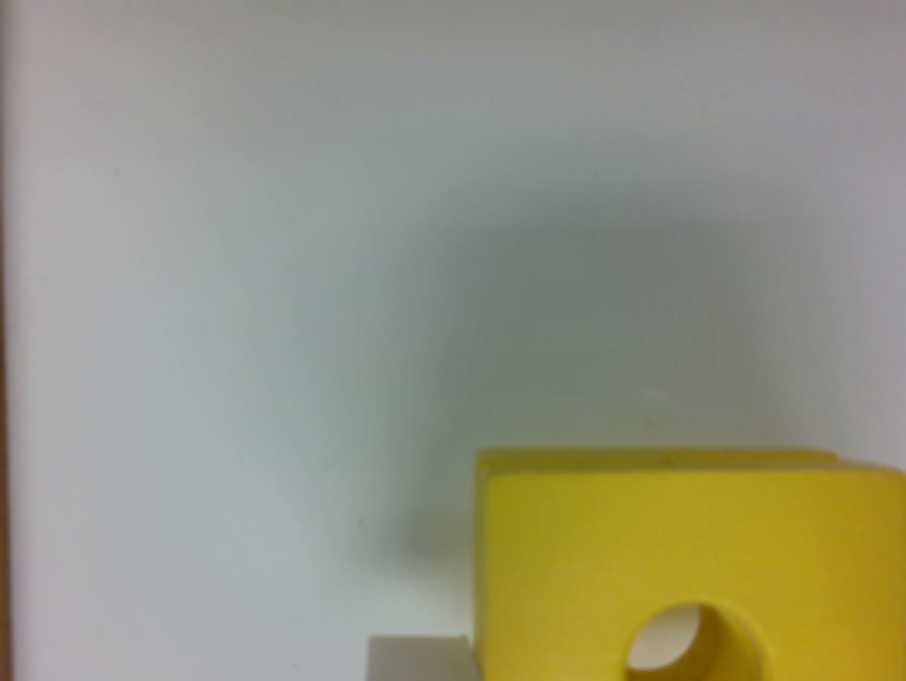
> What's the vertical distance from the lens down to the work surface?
about 17.0 cm
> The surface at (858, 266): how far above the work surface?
about 0.0 cm
